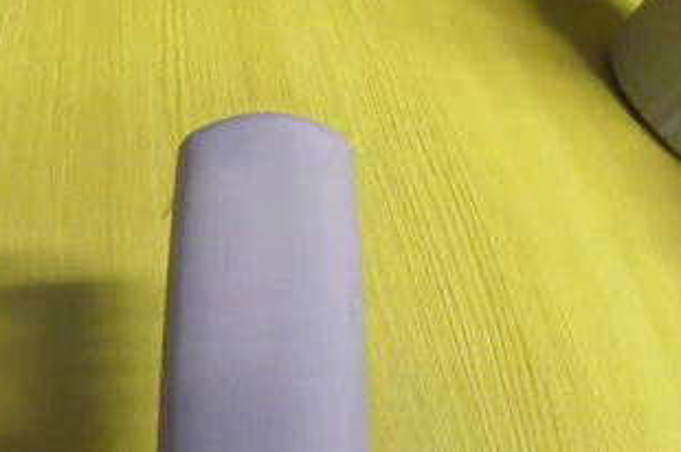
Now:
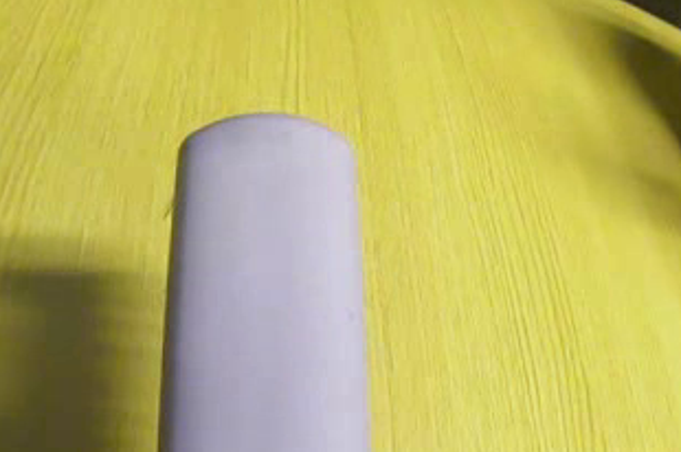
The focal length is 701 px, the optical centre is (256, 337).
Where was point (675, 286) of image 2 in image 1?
[602, 218]
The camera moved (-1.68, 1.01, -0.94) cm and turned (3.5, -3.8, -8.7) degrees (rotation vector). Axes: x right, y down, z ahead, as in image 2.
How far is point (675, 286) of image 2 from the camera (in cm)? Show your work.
In image 1: (602, 218)
Lens distortion: too large to triangulate
Depth by eye ≈ 32.9 cm
